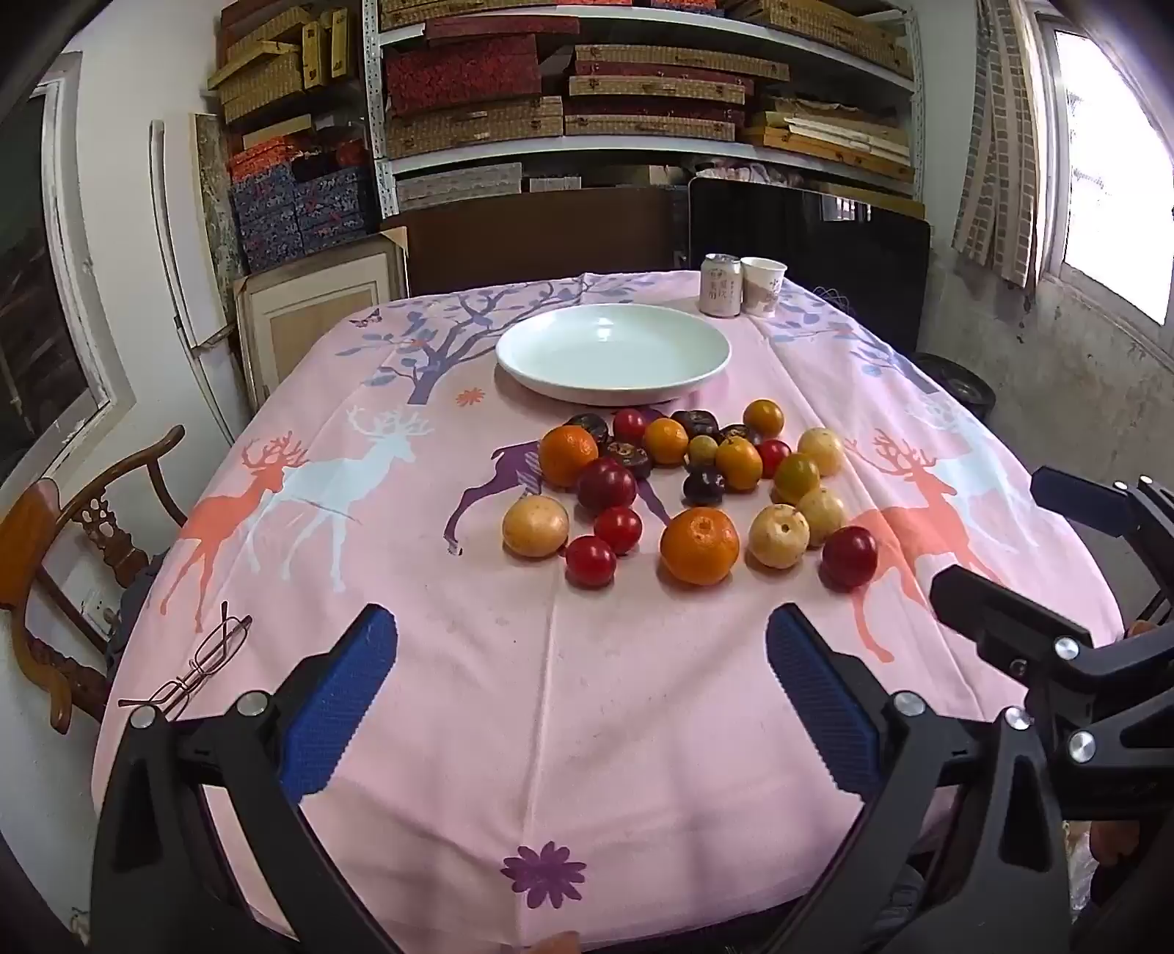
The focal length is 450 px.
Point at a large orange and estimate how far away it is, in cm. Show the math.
Position in the image: (699, 546)
Endpoints: (699, 505), (699, 587)
Size in the image = 587 - 505 = 82 px
Actual size ≈ 5.0 cm
Distance from the camera = focal length * actual size / size in the image = 450 * 5.0 / 82 = 27.4 cm
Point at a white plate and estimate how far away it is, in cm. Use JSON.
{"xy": [613, 353], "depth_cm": 51.4}
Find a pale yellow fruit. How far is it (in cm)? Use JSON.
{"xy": [780, 536], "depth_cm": 26.0}
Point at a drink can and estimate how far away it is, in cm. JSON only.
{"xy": [721, 285], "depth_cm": 59.6}
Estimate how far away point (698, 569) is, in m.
0.254
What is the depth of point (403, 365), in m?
0.536
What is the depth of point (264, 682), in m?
0.214
